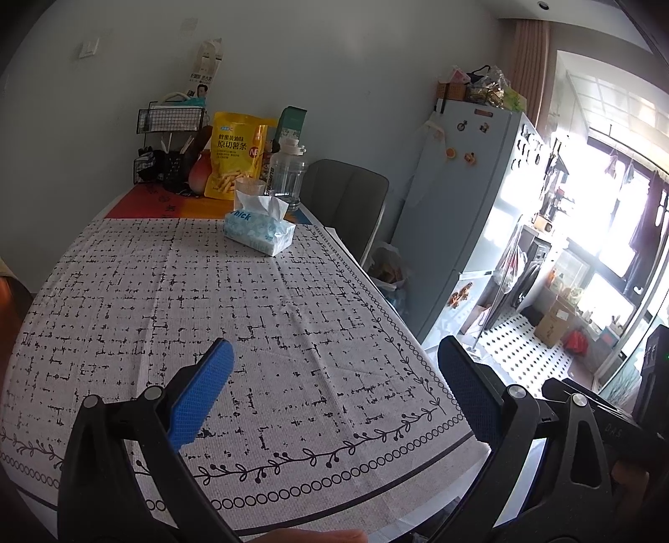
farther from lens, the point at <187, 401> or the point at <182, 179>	The point at <182, 179>
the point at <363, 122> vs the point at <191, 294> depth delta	74.9 cm
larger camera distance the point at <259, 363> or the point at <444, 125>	The point at <444, 125>
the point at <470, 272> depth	120.8 cm
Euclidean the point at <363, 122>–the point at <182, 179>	86.2 cm
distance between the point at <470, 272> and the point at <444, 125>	80.3 cm
